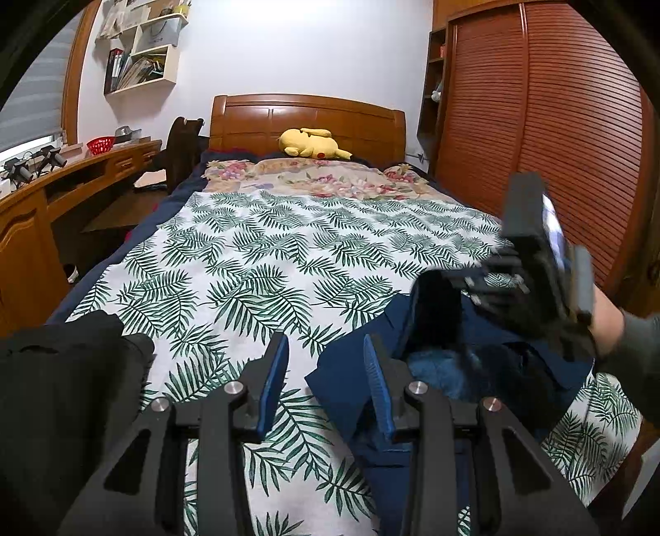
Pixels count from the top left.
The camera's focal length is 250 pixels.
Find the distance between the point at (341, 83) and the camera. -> 147.5 cm
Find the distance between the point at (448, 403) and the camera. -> 6.5 cm
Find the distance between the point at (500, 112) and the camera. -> 87.6 cm
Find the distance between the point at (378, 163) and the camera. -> 172.2 cm
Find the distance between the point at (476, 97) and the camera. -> 101.4 cm
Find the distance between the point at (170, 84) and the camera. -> 116.1 cm
